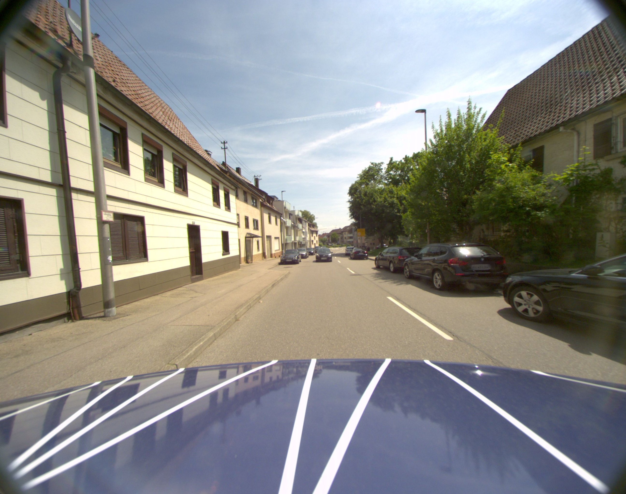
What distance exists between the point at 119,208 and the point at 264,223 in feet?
66.6

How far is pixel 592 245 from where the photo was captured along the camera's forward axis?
24.2 feet

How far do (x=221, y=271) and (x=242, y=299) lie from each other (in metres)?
5.17

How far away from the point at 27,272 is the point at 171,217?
3998 mm

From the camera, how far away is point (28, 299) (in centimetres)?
358

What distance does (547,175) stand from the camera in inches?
347

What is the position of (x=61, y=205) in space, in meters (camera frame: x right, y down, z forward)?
(-4.58, -0.79, 3.99)

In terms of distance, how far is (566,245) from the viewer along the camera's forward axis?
7422mm

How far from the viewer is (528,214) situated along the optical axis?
24.0ft

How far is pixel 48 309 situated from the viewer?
3826 mm

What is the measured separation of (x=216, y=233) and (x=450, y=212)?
11.6m

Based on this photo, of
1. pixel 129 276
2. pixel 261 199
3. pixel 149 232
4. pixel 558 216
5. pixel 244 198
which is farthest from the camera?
pixel 261 199

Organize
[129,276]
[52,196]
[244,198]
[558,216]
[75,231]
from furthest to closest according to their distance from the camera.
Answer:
[244,198] > [558,216] > [129,276] > [75,231] > [52,196]

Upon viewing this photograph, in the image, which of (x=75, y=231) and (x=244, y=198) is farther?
(x=244, y=198)

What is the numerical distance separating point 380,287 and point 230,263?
8.34 metres

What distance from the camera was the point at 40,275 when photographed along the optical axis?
12.3ft

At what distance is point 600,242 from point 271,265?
1788cm

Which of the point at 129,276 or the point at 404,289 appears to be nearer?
the point at 129,276

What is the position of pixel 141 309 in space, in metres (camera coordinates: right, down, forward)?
(-4.33, 1.51, 5.51)

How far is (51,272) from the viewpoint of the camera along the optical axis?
12.9 ft

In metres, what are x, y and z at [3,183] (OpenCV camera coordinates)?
(-4.75, -1.00, 3.37)

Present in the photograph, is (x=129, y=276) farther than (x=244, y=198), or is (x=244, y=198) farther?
(x=244, y=198)

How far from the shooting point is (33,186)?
12.2ft
